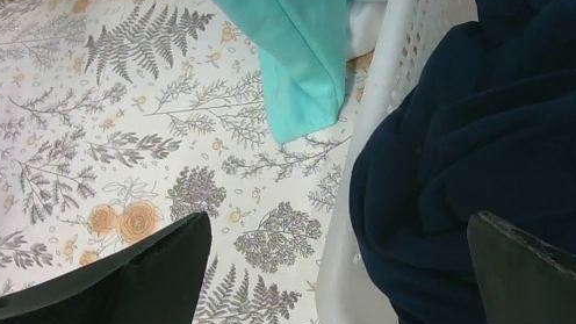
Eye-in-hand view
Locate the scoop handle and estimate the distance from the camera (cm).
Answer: I can't tell, because I don't see any scoop handle.
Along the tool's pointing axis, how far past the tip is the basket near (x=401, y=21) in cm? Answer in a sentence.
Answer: Along the gripper's pointing direction, the basket near (x=401, y=21) lies ahead of the fingertips by 17.5 centimetres.
